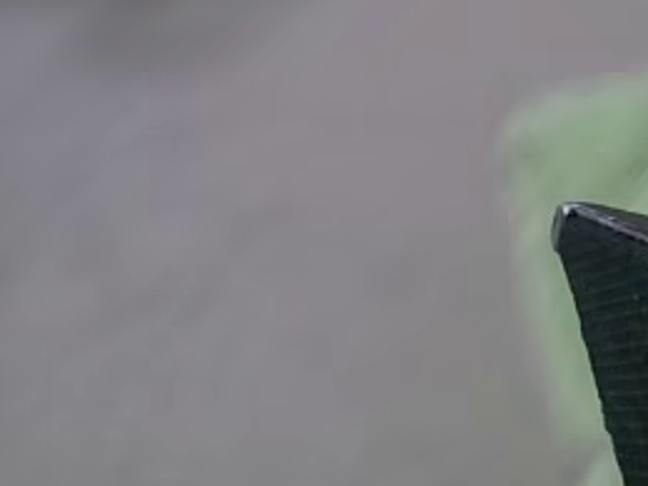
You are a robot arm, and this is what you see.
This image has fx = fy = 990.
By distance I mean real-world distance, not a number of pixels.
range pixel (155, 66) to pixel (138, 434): 12.4cm.
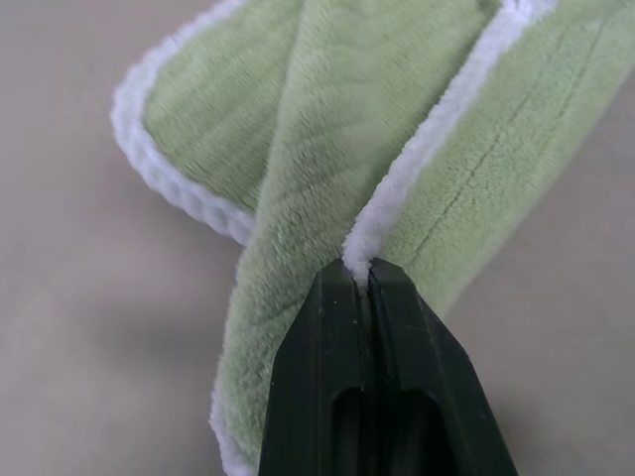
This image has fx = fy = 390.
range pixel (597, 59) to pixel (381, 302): 11.3cm.
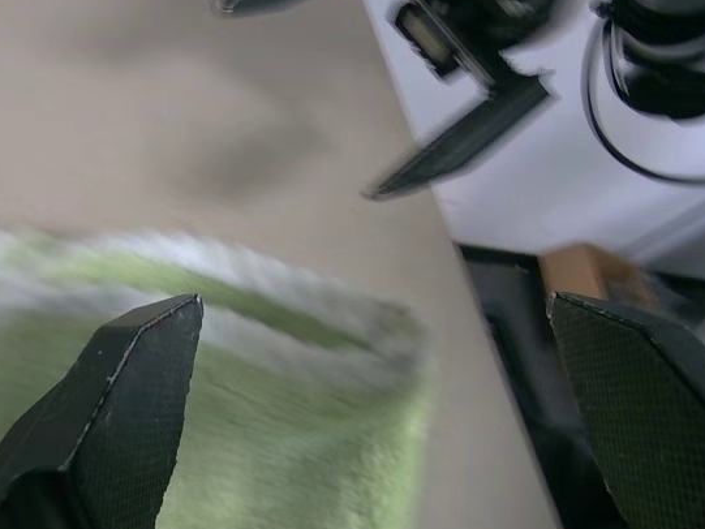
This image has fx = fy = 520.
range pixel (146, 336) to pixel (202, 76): 22.2cm.
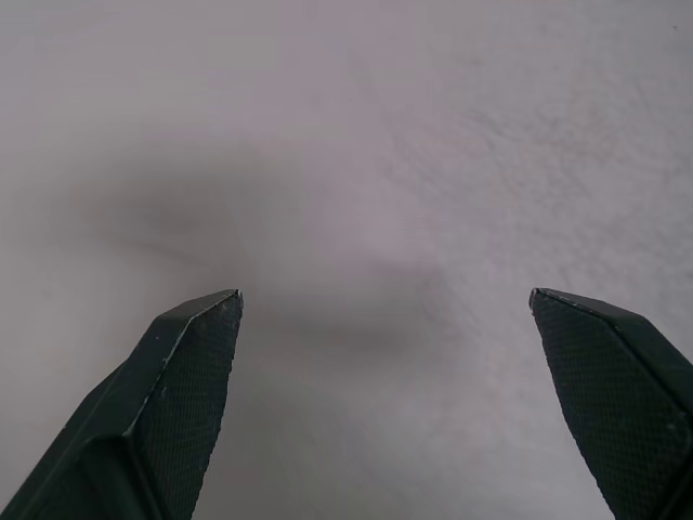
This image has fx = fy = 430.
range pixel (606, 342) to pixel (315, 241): 9.8cm.
